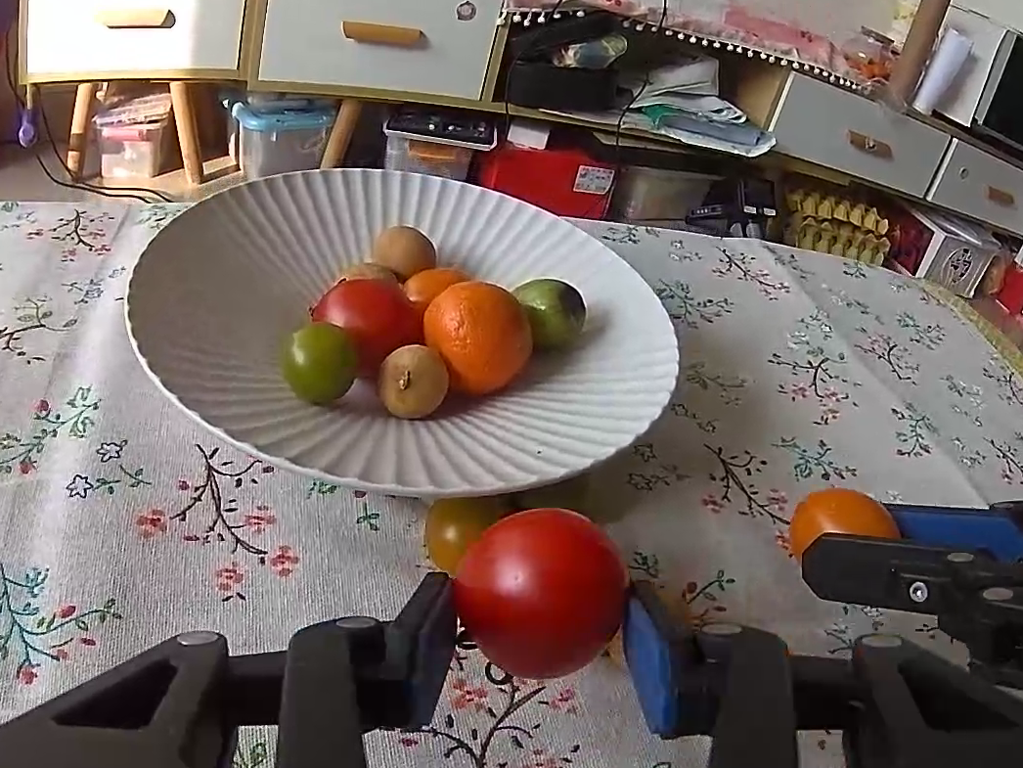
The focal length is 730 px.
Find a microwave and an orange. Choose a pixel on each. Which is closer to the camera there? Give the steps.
Microwave: pixel (1018, 94), depth ≈ 123.5 cm
Orange: pixel (474, 324), depth ≈ 25.3 cm
Depths: 25.3 < 123.5
Closer to the camera: orange
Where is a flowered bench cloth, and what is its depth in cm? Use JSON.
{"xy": [2, 518], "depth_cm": 18.7}
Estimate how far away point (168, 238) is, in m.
0.254
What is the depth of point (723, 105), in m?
1.210
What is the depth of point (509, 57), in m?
1.051
